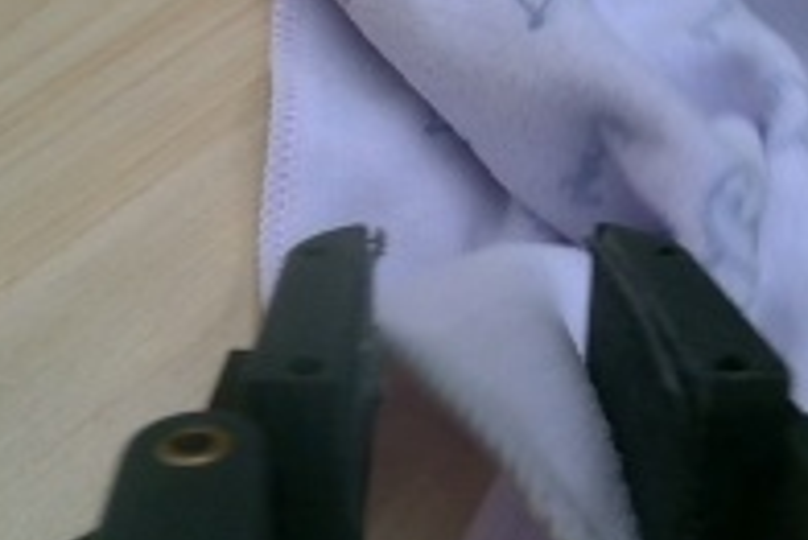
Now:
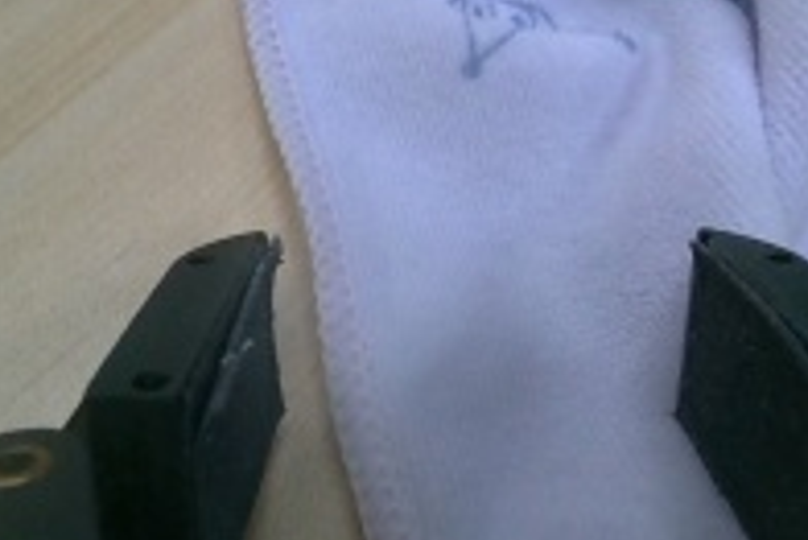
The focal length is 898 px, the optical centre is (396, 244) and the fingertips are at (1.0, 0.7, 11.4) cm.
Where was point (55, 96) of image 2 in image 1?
[105, 205]
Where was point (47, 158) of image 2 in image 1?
[95, 254]
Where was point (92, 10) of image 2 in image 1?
[139, 139]
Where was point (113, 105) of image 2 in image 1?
[150, 216]
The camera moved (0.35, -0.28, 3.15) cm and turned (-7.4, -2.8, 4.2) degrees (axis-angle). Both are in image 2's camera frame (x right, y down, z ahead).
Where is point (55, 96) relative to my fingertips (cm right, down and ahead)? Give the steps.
Match in image 1: (105, 205)
Lens distortion: small
Without the rotation = (105, 205) rotated by (7.4, 2.8, -4.2) degrees = (143, 109)
Shift in x = 143 - 55 = 88 px
Pixels from centre = 143 - 396 = -253 px
Depth = (focal length * move right - pixels from centre * move ahead) / shift = (898 * 0.35 - (-253) * 3.15) / 88 = (314.3 - (-796.95)) / 88 = 1111.25 / 88 = 12.6 cm
Right of the camera = (x - centre x) * depth / focal length = (55 - 396) * 12.6 / 898 = -4.8 cm
Down from the camera = (y - centre y) * depth / focal length = (96 - 244) * 12.6 / 898 = -2.1 cm
Offset = (right, down, depth) - fingertips = (-4.8, -2.1, 12.6) - (1.0, 0.7, 11.4) = (-5.8, -2.8, 1.2) cm
Between the fingers? no
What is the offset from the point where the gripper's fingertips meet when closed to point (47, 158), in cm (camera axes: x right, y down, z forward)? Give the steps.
Match in image 1: (95, 254)
Lens distortion: small
Without the rotation = (95, 254) rotated by (7.4, 2.8, -4.2) degrees = (139, 159)
Shift in x = 139 - 47 = 92 px
Pixels from centre = 139 - 396 = -257 px
Depth = (focal length * move right - pixels from centre * move ahead) / shift = (898 * 0.35 - (-257) * 3.15) / 92 = (314.3 - (-809.55)) / 92 = 1123.85 / 92 = 12.2 cm
Right of the camera = (x - centre x) * depth / focal length = (47 - 396) * 12.2 / 898 = -4.7 cm
Down from the camera = (y - centre y) * depth / focal length = (158 - 244) * 12.2 / 898 = -1.2 cm
Offset = (right, down, depth) - fingertips = (-4.7, -1.2, 12.2) - (1.0, 0.7, 11.4) = (-5.7, -1.9, 0.8) cm
Between the fingers? no
